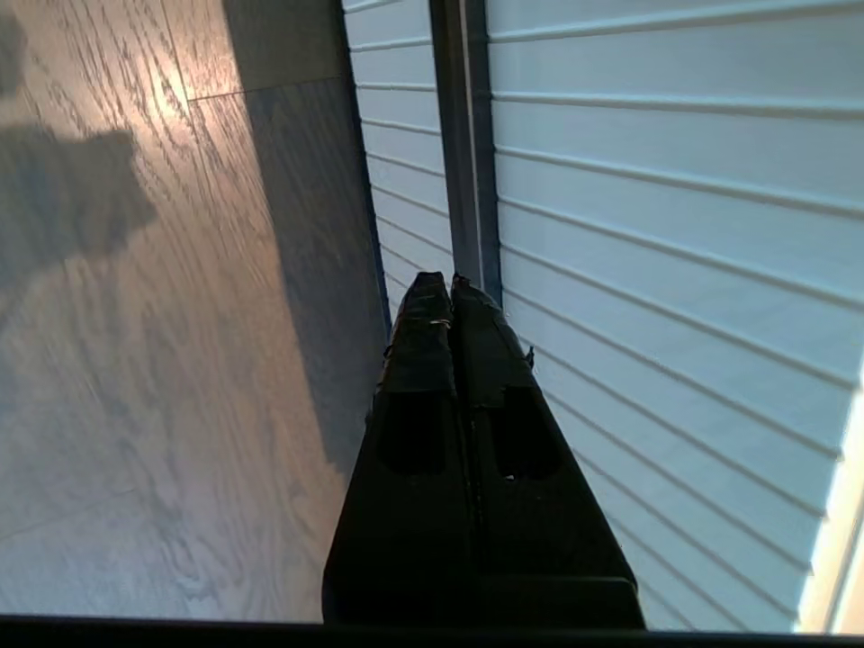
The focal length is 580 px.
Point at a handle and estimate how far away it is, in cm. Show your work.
Pixel: (464, 136)
Opposite edges: (444, 155), (495, 151)
Size in the image = √((495 - 444)² + (155 - 151)²) = 51 px
True size ≈ 2.3 cm
Distance from the camera = focal length × true size / size in the image = 580 × 2.3 / 51 = 26.2 cm
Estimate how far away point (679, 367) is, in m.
0.192
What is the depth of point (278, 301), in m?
0.518
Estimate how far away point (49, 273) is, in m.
0.429
